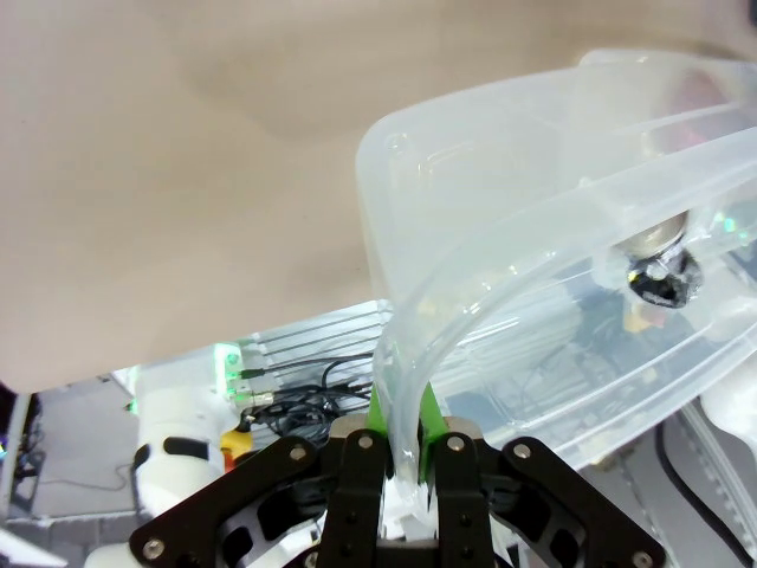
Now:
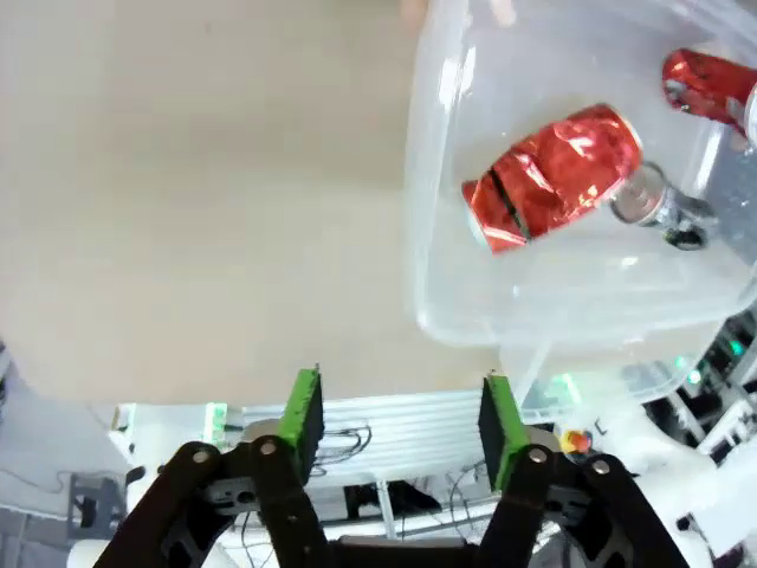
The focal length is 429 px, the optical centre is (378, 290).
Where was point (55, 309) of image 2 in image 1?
out of view
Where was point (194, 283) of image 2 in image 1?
[129, 184]
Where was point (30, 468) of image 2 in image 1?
[87, 472]
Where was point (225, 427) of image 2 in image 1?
[243, 374]
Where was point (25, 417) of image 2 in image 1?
[68, 422]
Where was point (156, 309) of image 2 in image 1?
[95, 235]
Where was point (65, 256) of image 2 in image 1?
out of view
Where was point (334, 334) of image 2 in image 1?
[333, 210]
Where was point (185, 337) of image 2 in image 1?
[141, 264]
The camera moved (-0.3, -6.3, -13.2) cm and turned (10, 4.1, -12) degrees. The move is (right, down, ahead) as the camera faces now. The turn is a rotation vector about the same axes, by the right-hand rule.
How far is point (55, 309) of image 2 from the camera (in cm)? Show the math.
In image 1: out of view, so can't triangulate
Depth ~ 38.6 cm
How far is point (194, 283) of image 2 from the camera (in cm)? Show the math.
In image 1: (129, 184)
Lens distortion: too large to triangulate
Depth ~ 40.6 cm
